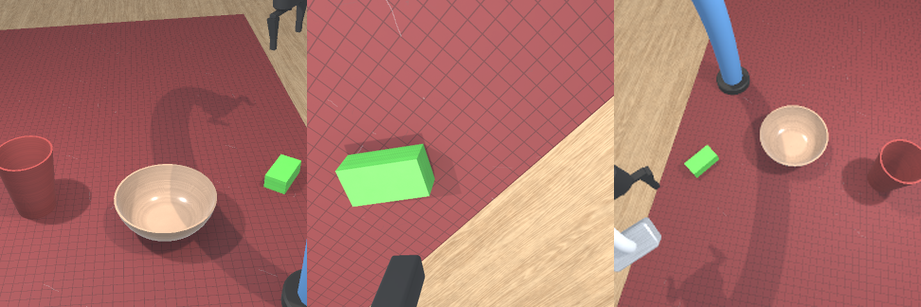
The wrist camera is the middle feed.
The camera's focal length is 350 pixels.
Question: Give the lateral move that would center the gripper on the block. Round it. Say it as you would aloud.
Answer: five inches left

Question: Advance the TCP 3.7 inches along its approach direction: would it remain short of the block?
Answer: yes

